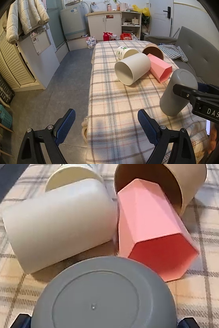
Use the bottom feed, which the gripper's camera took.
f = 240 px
What's the minimum gripper opening that fits around the white cup at (60, 231), in inches? Number only.
Answer: 2.6
How long is it, the white cup at (60, 231), in inches? Number only.
Answer: 4.1
Give me the depth of the printed cup at (75, 168). I need it in inches. Number only.
Answer: 9.8
